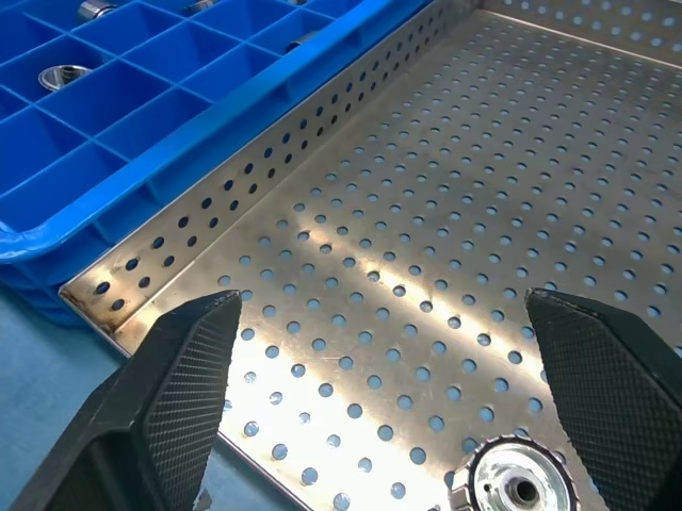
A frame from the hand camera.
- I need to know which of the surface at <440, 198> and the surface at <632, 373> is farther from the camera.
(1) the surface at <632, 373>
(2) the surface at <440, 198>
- 2
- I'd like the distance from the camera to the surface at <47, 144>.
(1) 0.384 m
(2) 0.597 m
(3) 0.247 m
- 3
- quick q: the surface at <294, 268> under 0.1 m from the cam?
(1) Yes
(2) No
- 2
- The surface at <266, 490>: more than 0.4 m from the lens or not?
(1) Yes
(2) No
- 2
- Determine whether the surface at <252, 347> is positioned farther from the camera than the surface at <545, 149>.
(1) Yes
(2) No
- 2
